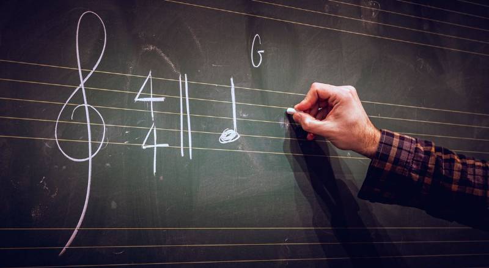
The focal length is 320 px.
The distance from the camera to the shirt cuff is 45.8 cm.
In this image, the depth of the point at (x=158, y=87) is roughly 45.5 cm.
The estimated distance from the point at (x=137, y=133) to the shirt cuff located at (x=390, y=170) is 35.6 cm.
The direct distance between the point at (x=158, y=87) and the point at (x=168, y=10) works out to 11.2 cm.
